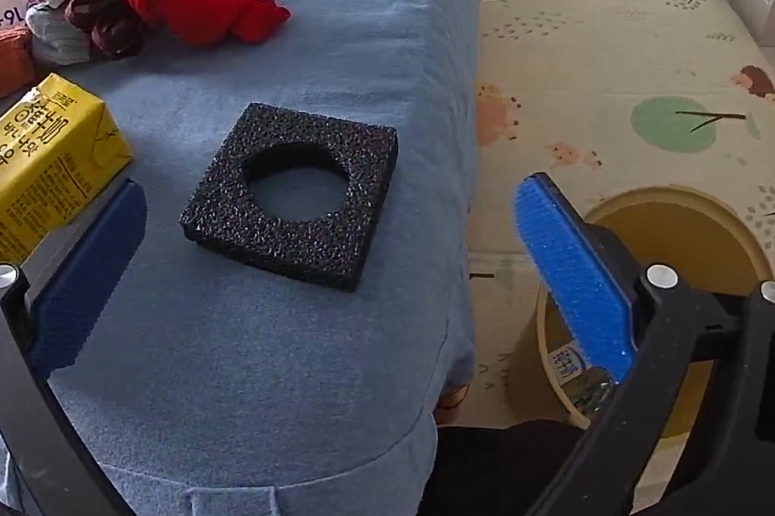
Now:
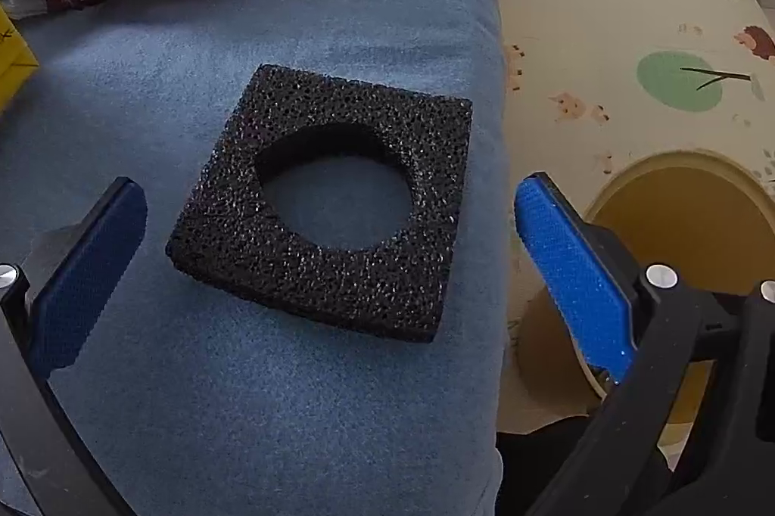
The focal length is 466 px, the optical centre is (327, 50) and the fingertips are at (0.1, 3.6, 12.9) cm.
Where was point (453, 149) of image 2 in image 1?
[377, 160]
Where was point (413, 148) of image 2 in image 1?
[349, 159]
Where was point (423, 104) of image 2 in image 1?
[360, 130]
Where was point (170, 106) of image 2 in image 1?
[186, 133]
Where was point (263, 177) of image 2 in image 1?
[250, 176]
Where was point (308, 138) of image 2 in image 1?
[280, 152]
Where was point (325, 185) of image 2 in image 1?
[294, 185]
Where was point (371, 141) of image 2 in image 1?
[325, 156]
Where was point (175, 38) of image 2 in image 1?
[191, 85]
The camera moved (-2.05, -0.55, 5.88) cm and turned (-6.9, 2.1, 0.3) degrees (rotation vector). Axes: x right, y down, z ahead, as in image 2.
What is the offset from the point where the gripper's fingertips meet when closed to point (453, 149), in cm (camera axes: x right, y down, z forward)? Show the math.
Same point in image 1: (377, 160)
Lens distortion: small
With the camera's turn undone = (377, 160) rotated by (6.9, -2.1, -0.3) degrees = (359, 102)
Parallax in x = 359 - 453 = -94 px
Pixels from centre = 359 - 327 = 32 px
Depth = (focal length · move right - pixels from centre · move ahead) / parallax = (466 · (-2.05) - 32 · 5.88) / (-94) = (-955.3 - 188.16) / (-94) = -1143.46 / (-94) = 12.2 cm
Right of the camera ≈ 3.4 cm
Down from the camera ≈ 2.7 cm
Offset = (right, down, depth) - fingertips = (3.4, 2.7, 12.2) - (0.1, 3.6, 12.9) = (3.3, -0.9, -0.7) cm
If I closed now, would that point be between the fingertips? maybe
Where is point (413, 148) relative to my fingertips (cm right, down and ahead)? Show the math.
Same point in image 1: (349, 159)
Lens distortion: small
With the camera's turn undone = (349, 159) rotated by (6.9, -2.1, -0.3) degrees = (332, 101)
Parallax in x = 332 - 413 = -81 px
Pixels from centre = 332 - 327 = 5 px
Depth = (focal length · move right - pixels from centre · move ahead) / parallax = (466 · (-2.05) - 5 · 5.88) / (-81) = (-955.3 - 29.4) / (-81) = -984.7 / (-81) = 12.2 cm
Right of the camera = (x - centre x) · depth / focal length = (413 - 327) · 12.2 / 466 = 2.3 cm
Down from the camera = (y - centre y) · depth / focal length = (148 - 50) · 12.2 / 466 = 2.6 cm
Offset = (right, down, depth) - fingertips = (2.3, 2.6, 12.2) - (0.1, 3.6, 12.9) = (2.2, -1.0, -0.7) cm
If I closed now, would that point be between the fingertips? maybe
